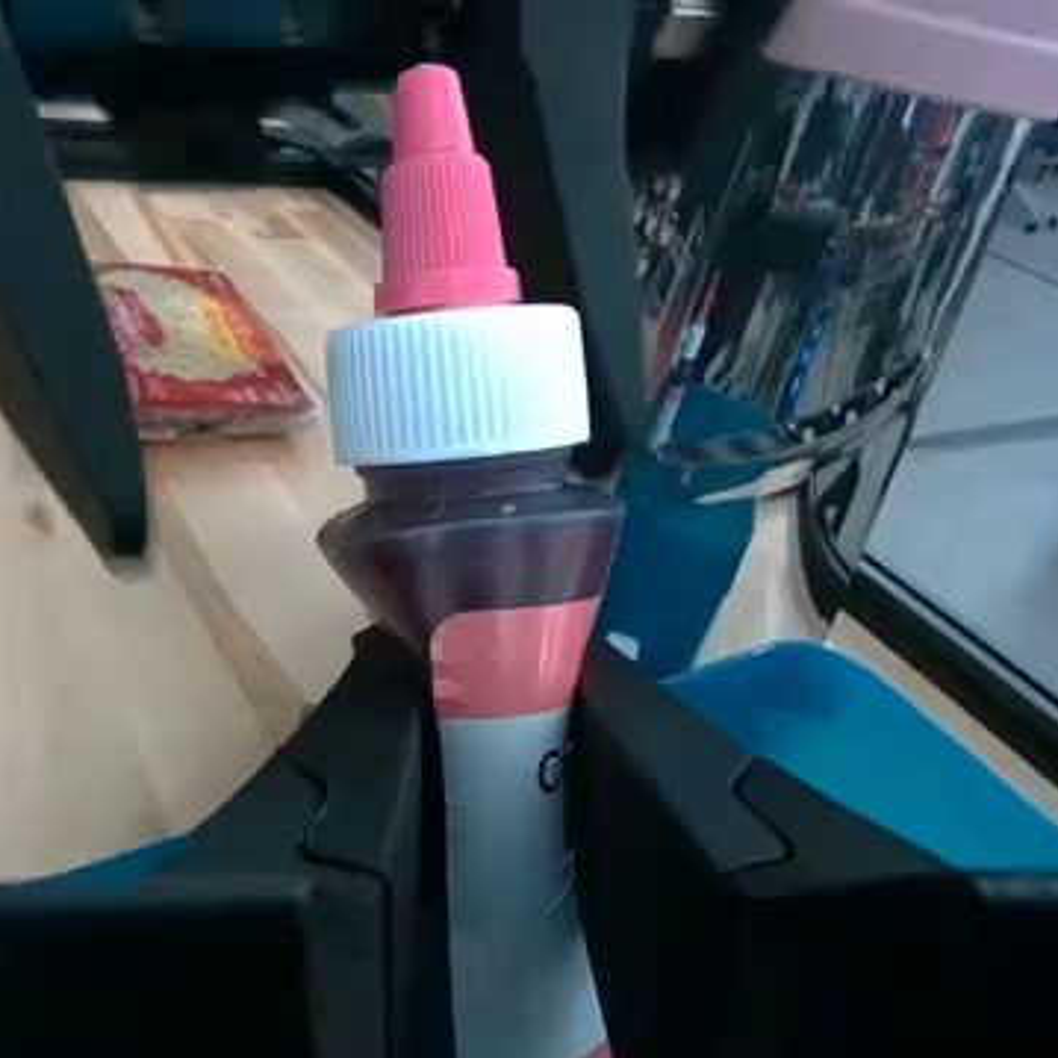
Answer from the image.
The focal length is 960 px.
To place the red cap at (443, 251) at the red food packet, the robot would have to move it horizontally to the left in the image.
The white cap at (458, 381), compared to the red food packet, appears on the right side in the image.
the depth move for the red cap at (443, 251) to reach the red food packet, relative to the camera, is farther
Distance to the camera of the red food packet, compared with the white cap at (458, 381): farther.
